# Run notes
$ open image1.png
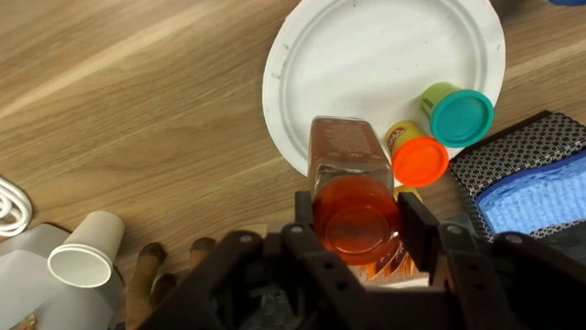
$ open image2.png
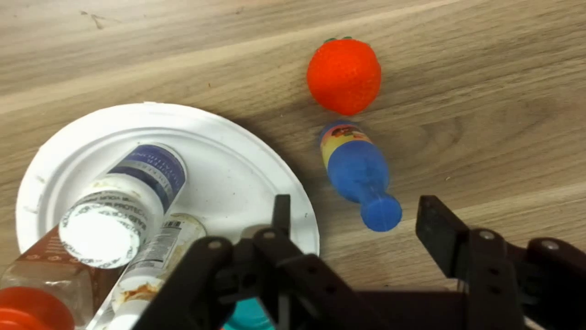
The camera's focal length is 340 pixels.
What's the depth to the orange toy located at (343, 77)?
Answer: 18.7 cm
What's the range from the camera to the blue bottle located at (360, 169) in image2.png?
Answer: 16.8 cm
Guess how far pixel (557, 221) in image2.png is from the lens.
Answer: 27.9 cm
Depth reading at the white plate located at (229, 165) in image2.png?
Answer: 24.4 cm
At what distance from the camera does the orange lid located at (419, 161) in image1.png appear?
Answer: 30.8 cm
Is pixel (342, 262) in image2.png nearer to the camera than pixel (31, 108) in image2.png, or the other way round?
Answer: Pixel (31, 108) in image2.png
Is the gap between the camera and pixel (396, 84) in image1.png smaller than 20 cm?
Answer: No
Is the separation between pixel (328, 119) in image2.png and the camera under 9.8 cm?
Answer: No
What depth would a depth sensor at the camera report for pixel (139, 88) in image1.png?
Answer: 31.6 cm
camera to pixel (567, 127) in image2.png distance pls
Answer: 24.9 cm
